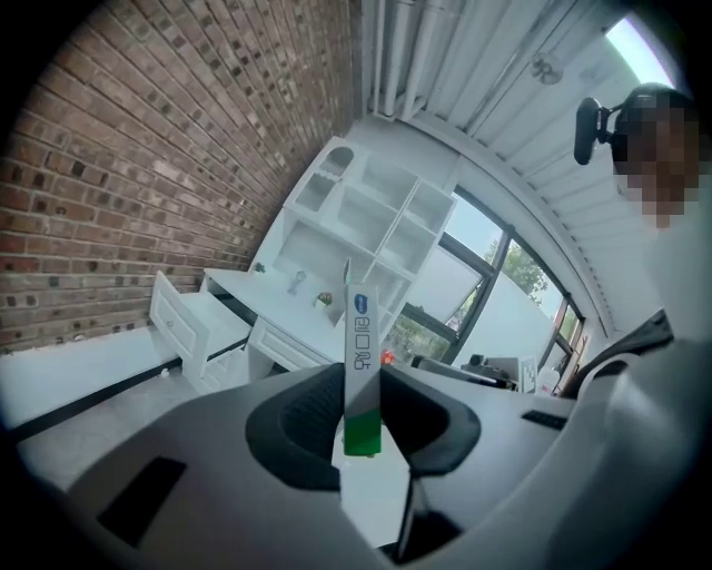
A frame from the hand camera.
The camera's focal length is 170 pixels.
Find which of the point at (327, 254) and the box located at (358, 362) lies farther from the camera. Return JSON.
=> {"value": "point at (327, 254)"}
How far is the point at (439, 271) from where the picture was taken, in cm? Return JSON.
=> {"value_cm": 162.8}
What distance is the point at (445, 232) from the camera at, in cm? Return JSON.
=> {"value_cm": 157.6}
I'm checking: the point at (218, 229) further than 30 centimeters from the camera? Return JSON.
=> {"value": true}
